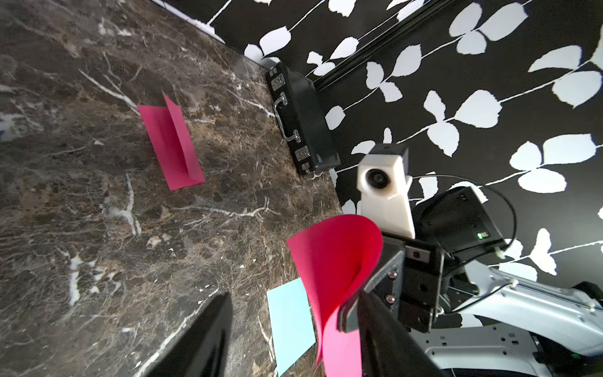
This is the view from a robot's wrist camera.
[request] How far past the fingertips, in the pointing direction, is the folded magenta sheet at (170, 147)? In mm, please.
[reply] 229
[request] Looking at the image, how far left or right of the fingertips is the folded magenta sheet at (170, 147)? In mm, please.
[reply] left: 179
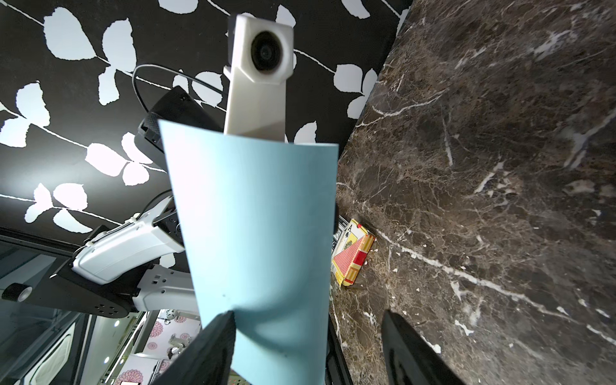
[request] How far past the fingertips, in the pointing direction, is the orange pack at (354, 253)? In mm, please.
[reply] 248
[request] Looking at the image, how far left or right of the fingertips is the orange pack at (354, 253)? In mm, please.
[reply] right: 87
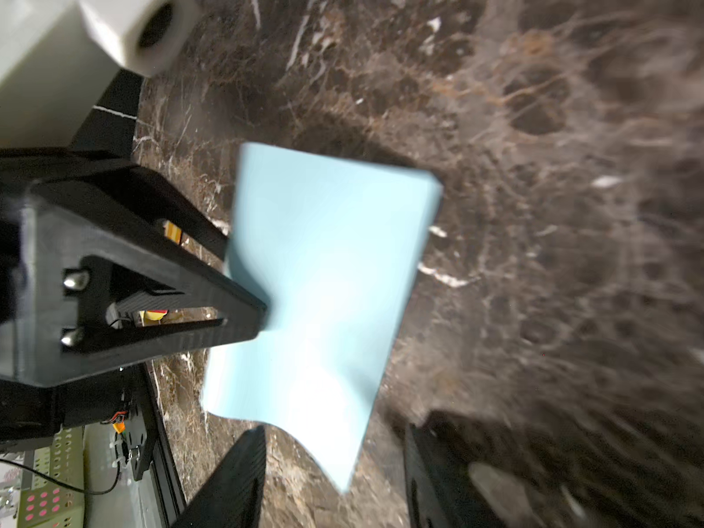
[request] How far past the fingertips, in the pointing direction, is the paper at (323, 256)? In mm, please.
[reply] 48
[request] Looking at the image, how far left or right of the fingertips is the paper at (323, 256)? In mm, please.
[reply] left: 4
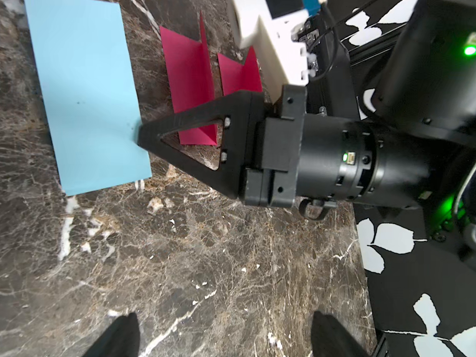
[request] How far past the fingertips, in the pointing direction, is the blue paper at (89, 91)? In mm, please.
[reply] 121
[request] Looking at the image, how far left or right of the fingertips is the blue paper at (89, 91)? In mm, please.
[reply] left: 94
